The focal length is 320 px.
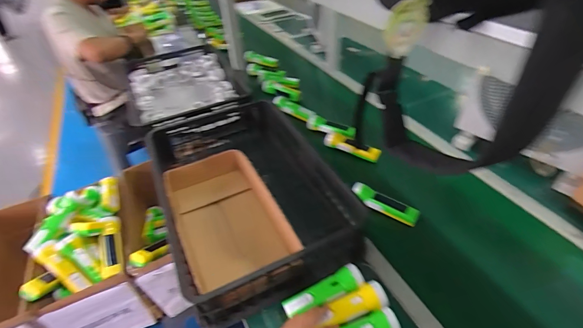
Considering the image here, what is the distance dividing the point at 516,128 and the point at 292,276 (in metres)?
0.50

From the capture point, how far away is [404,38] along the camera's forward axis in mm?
374

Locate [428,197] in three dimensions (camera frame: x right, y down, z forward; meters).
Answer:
(0.414, 0.100, 0.962)

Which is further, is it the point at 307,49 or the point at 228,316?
the point at 307,49

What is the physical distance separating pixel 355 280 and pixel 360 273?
0.070 ft

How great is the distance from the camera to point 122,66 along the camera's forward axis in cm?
137.3

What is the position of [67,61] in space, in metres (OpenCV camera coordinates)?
(-0.979, -0.446, 1.395)

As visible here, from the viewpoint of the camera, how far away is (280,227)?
2.450ft

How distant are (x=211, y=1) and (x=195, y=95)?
1.45 metres

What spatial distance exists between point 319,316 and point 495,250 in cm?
57.6

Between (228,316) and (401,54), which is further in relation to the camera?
(228,316)

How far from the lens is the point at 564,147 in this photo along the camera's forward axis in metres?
0.83

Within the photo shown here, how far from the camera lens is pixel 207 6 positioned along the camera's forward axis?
228.2 cm

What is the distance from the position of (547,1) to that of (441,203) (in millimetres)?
745

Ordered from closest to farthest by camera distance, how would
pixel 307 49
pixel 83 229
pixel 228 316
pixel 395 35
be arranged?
1. pixel 395 35
2. pixel 228 316
3. pixel 83 229
4. pixel 307 49

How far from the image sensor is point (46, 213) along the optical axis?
89.3 centimetres

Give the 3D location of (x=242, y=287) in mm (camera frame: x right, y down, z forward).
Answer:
(-93, 231, 600)

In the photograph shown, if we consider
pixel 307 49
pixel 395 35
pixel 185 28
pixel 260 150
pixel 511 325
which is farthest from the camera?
pixel 185 28

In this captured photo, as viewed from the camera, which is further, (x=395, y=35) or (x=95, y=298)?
(x=95, y=298)

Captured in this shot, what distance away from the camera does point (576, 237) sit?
76.2cm

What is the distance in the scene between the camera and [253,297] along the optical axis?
674mm

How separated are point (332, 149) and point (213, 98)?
0.54 m

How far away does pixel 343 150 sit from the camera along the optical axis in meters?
1.05
